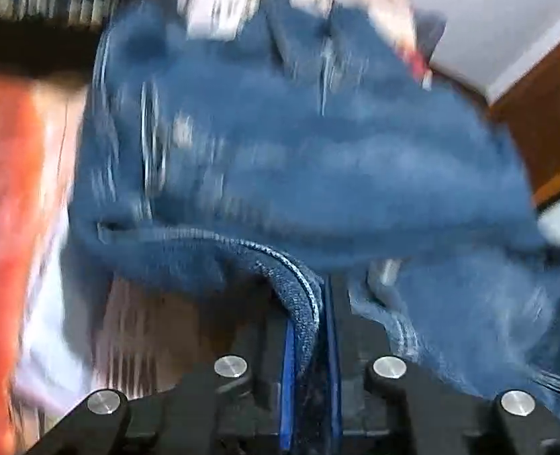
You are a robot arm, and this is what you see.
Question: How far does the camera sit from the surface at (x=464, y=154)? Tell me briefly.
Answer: Close to 15.9 in.

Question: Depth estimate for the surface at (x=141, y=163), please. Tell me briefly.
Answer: About 9.9 in.

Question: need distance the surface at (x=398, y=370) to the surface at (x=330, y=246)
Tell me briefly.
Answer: My estimate is 7.9 in.

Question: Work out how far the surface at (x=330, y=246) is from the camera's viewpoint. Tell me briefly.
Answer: I'd say 11.1 in.

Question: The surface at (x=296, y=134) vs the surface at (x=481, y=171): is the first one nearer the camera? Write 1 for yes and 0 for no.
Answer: 1

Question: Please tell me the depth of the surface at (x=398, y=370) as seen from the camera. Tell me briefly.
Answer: The surface at (x=398, y=370) sits about 3.2 in away.

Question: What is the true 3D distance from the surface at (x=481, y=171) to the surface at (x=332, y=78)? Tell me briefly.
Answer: Around 7.3 in, point to point.

